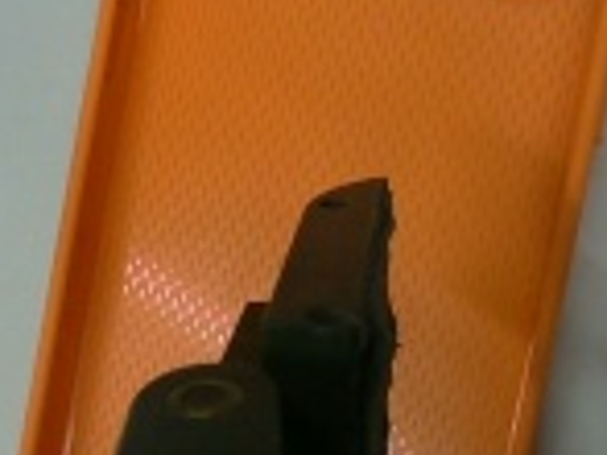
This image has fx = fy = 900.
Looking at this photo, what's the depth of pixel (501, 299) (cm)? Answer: 13.1 centimetres
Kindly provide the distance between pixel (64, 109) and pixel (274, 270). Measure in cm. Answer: 4.4 centimetres
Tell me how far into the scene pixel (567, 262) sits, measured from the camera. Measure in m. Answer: 0.126 metres
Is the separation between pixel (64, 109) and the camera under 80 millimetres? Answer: nope
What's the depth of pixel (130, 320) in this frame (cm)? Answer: 14.9 centimetres
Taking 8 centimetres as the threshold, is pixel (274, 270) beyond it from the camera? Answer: yep
